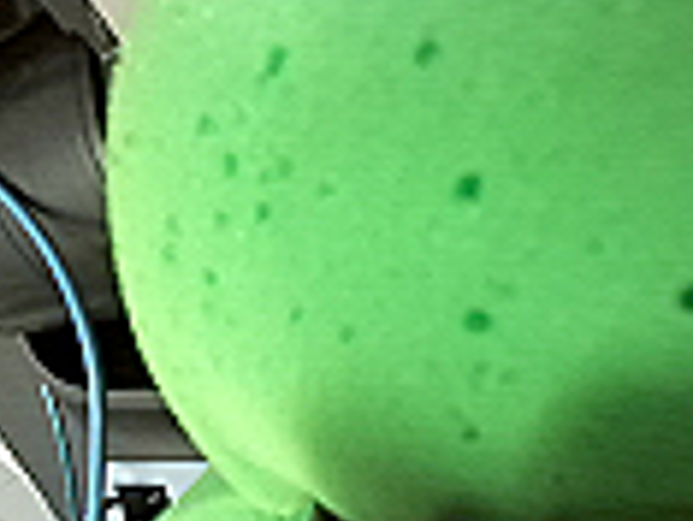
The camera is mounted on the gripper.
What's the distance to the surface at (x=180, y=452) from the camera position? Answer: Roughly 0.271 metres.
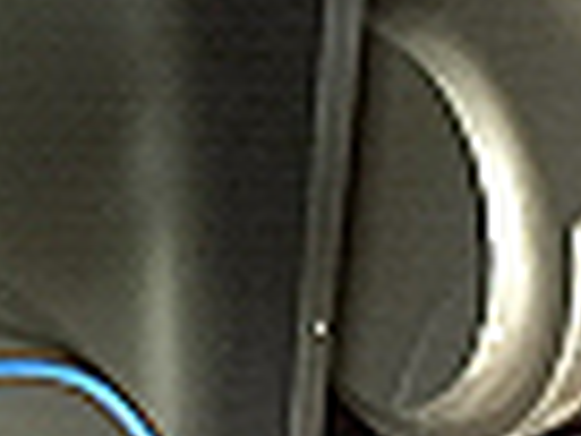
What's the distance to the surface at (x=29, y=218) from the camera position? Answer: Roughly 0.188 metres.
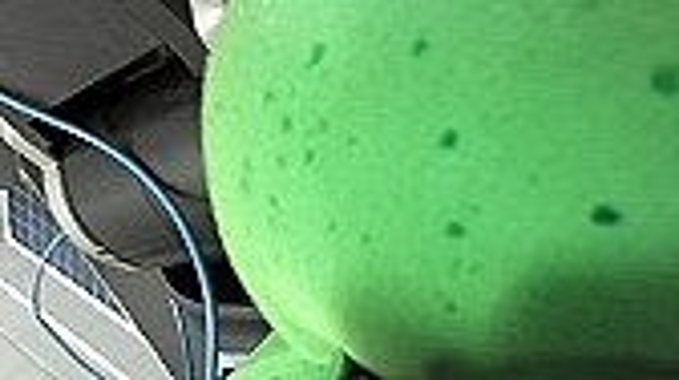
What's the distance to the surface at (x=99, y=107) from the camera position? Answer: Roughly 0.190 metres.
